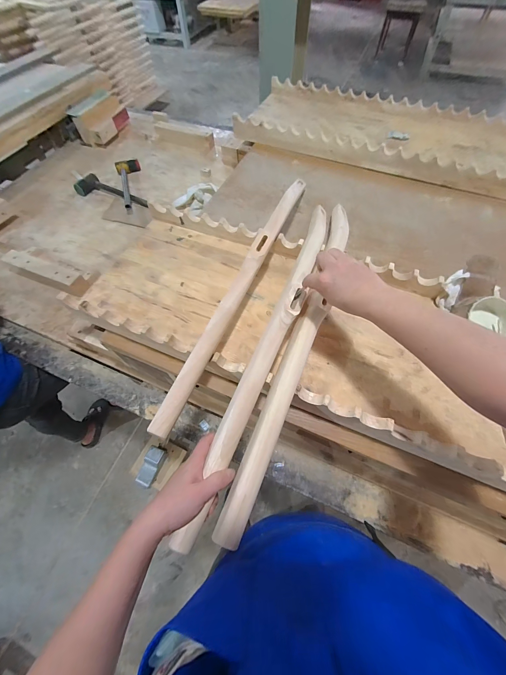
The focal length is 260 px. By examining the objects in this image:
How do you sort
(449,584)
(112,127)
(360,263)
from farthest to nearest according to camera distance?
(112,127)
(449,584)
(360,263)

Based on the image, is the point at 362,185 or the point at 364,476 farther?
the point at 362,185

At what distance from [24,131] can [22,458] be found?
1492mm

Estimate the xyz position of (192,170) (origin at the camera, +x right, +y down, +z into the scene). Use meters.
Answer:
(-0.251, -0.692, 1.083)

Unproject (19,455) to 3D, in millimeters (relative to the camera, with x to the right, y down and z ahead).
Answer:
(-1143, 577, 1298)

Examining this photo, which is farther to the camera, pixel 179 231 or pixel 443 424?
pixel 179 231

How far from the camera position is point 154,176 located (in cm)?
109.8

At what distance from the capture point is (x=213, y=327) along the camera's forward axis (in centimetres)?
46.8

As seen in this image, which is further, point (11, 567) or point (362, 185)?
point (11, 567)

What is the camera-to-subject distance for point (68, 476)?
1250 millimetres

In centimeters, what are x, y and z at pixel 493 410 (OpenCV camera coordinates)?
(23.4, 7.1, 25.7)

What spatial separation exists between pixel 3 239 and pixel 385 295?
49.73 inches

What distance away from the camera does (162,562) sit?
1.108m

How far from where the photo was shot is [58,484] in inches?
49.08

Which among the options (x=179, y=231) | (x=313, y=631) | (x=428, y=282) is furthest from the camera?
(x=179, y=231)

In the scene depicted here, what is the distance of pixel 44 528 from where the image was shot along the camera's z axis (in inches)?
44.44

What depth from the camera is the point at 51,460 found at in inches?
49.96

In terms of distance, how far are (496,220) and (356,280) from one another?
2.170ft

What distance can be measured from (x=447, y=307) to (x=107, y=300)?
0.727 m

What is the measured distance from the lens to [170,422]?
40.0 cm

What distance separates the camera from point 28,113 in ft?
3.556

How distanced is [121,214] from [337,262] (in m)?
0.927

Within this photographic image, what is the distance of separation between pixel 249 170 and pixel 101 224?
56.8 cm
